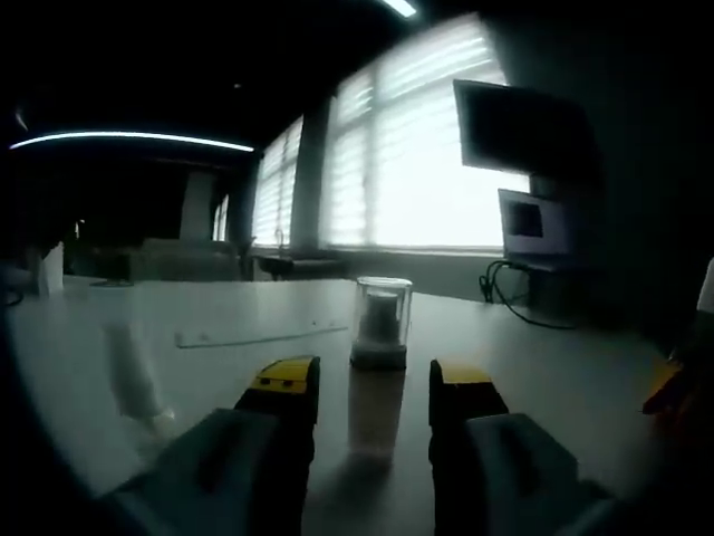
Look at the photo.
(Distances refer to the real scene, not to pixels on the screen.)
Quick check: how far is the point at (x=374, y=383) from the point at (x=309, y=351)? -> 219 millimeters.
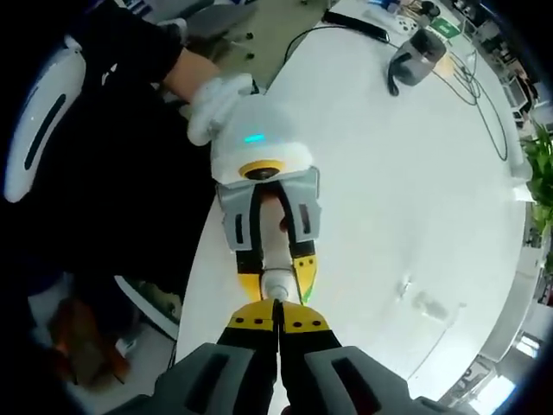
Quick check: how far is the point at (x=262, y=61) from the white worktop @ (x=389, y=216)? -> 1387 millimeters.
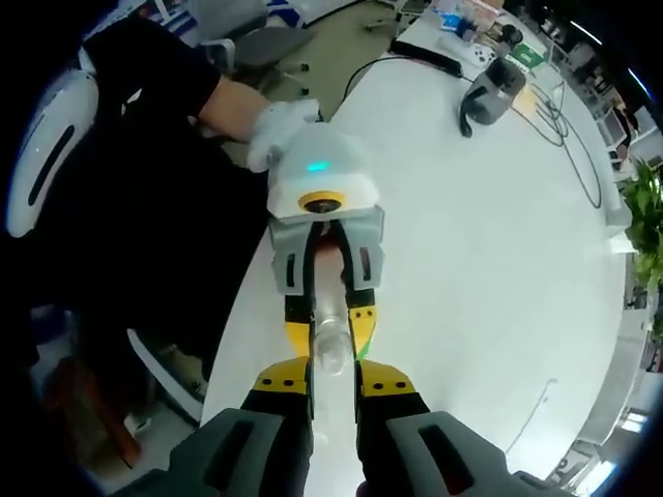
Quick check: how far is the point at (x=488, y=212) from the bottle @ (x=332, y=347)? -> 278 millimeters.
